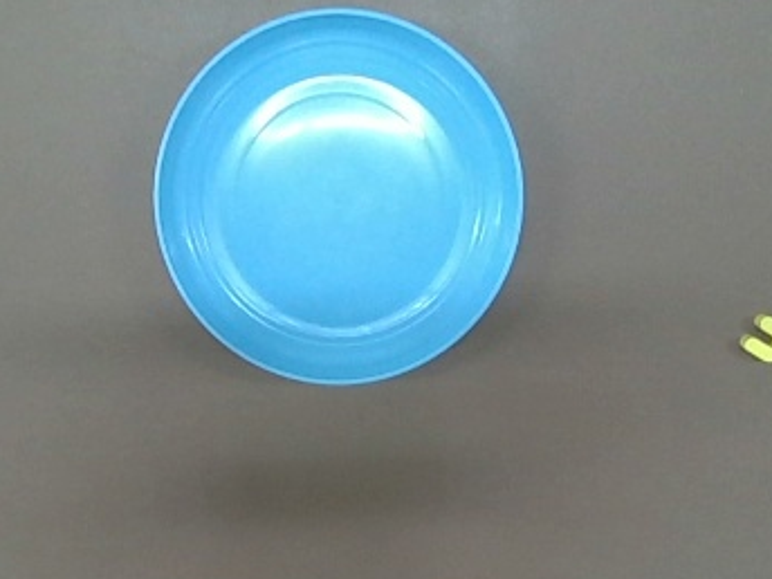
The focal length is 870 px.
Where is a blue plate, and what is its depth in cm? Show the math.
Location: (337, 164)
Endpoints: (338, 10), (338, 382)
Span in the image = 382 − 10 = 372 px
Actual span ≈ 19.7 cm
Depth = focal length × actual span ÷ span in the image = 870 × 19.7 ÷ 372 = 46.1 cm
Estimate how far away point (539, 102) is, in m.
0.473
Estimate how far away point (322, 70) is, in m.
0.466
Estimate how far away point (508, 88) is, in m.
0.472
